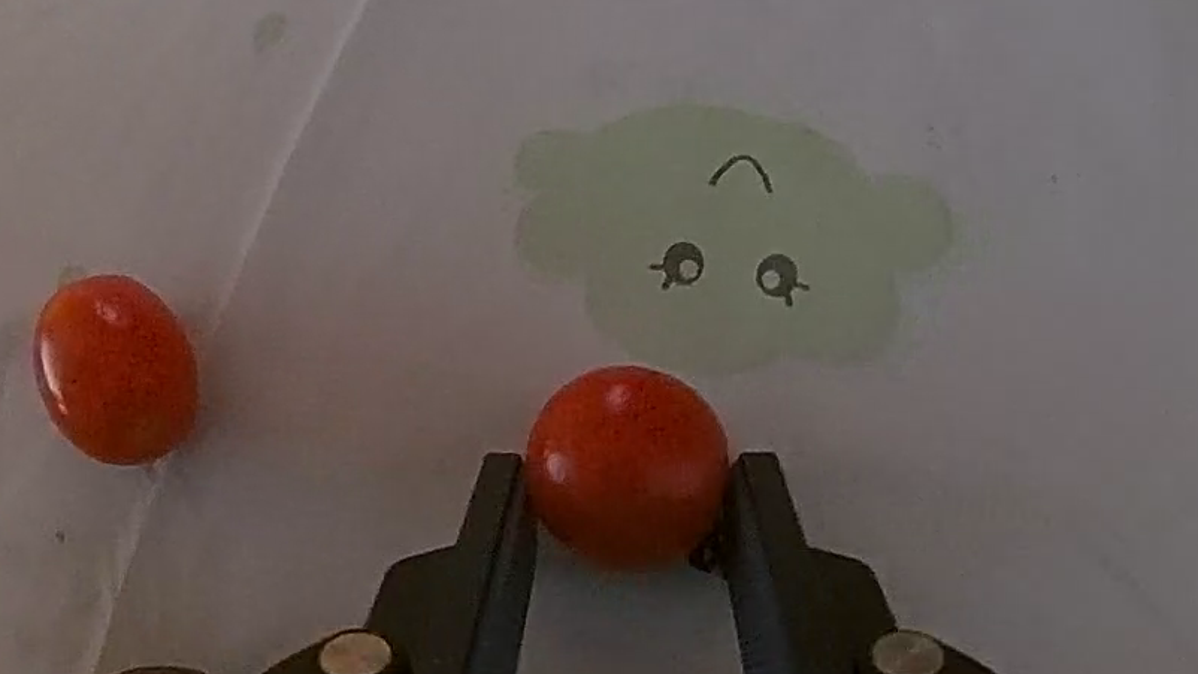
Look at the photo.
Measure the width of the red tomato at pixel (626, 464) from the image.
0.024 m
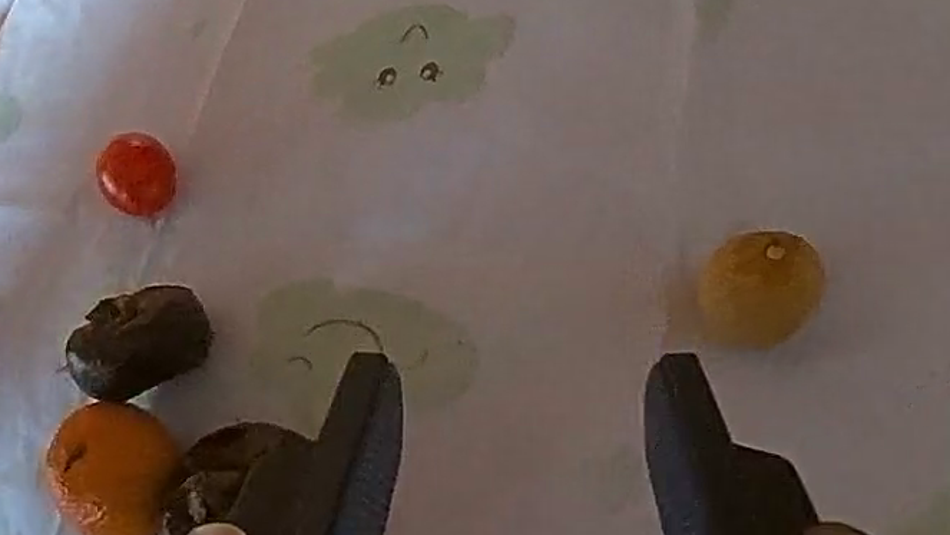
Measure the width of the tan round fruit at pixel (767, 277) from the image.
0.028 m
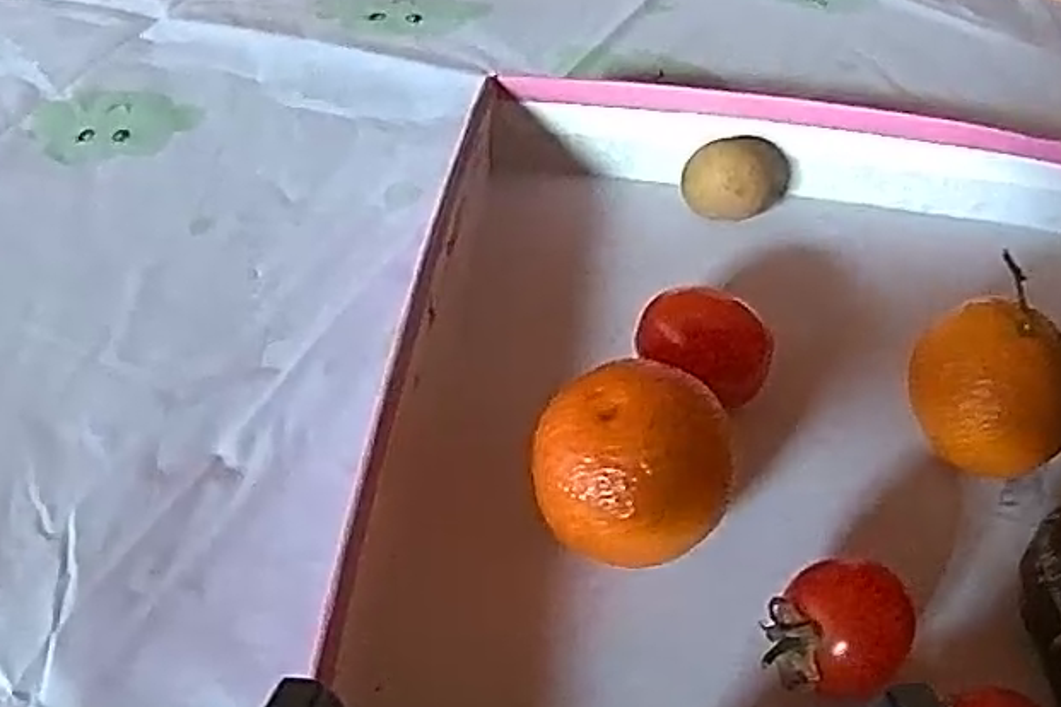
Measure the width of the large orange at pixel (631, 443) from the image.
0.038 m
